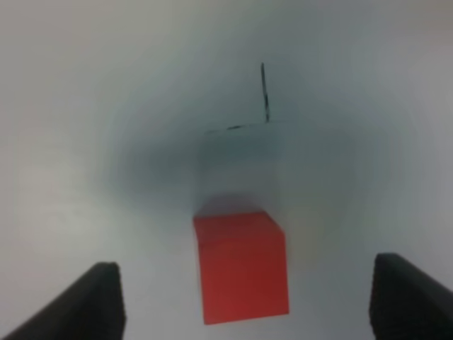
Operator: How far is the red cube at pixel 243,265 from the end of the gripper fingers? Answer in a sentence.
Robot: Right now, the red cube at pixel 243,265 is 76 millimetres from the gripper tips.
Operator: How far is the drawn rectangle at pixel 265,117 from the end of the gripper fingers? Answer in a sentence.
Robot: Right now, the drawn rectangle at pixel 265,117 is 123 millimetres from the gripper tips.
